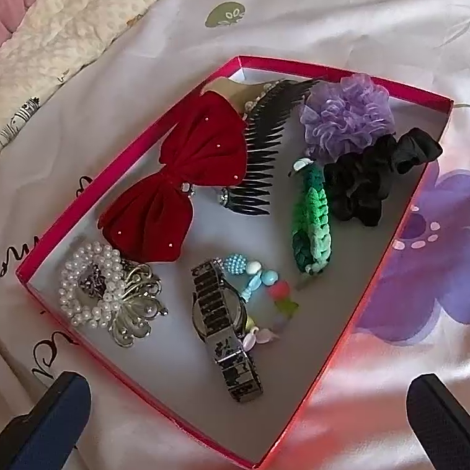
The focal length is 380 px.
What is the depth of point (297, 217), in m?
0.230
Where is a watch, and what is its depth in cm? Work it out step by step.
Location: (218, 319)
Endpoints: (200, 336), (243, 327)
Size in the image = √((243 − 200)² + (336 − 327)²) = 44 px
True size ≈ 2.3 cm
Distance = focal length × true size / size in the image = 380 × 2.3 / 44 = 19.9 cm
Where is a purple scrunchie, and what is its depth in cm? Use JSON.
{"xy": [346, 115], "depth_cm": 25.0}
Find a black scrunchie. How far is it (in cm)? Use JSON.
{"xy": [359, 179], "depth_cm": 23.1}
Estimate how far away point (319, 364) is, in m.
0.183
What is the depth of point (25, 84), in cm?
40.0
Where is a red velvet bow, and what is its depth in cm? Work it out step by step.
Location: (204, 151)
Endpoints: (124, 255), (238, 115)
Size in the image = √((238 − 124)² + (255 − 115)²) = 181 px
True size ≈ 11.9 cm
Distance = focal length × true size / size in the image = 380 × 11.9 / 181 = 25.0 cm
